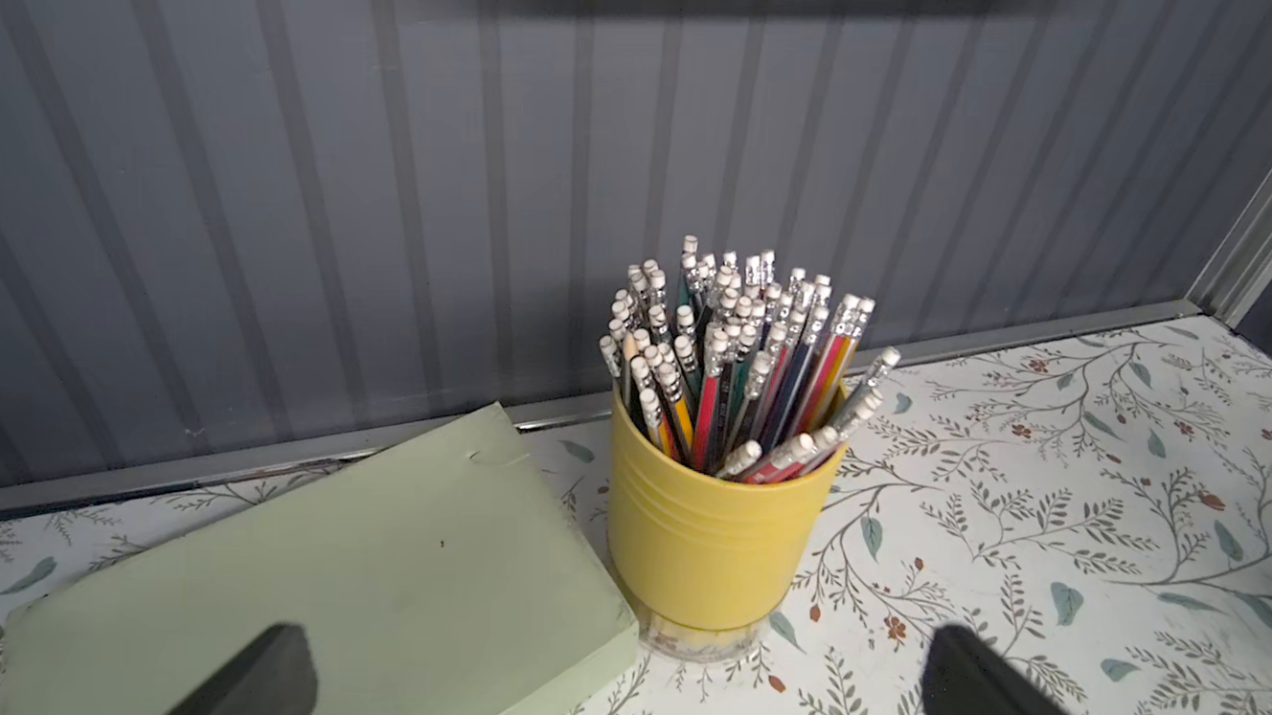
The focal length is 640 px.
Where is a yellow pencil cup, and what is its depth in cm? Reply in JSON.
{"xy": [707, 541], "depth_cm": 29.2}
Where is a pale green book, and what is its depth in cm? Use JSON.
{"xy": [433, 569], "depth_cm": 35.7}
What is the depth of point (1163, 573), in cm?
42.6
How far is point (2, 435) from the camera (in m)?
0.433
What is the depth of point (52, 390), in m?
0.424
